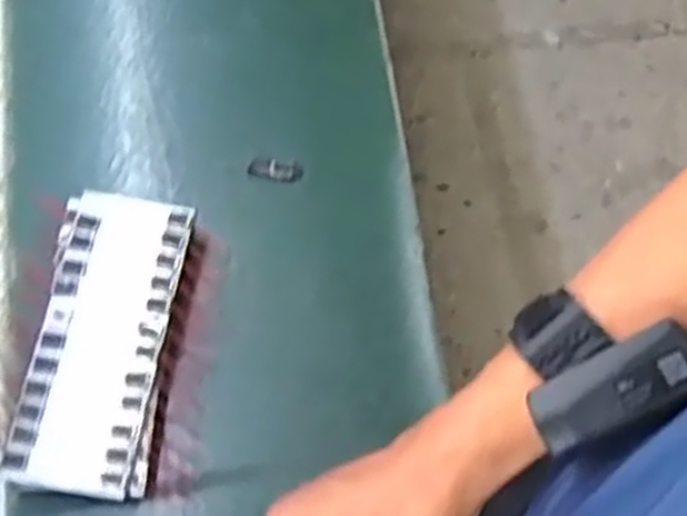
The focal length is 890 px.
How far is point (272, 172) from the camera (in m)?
0.67
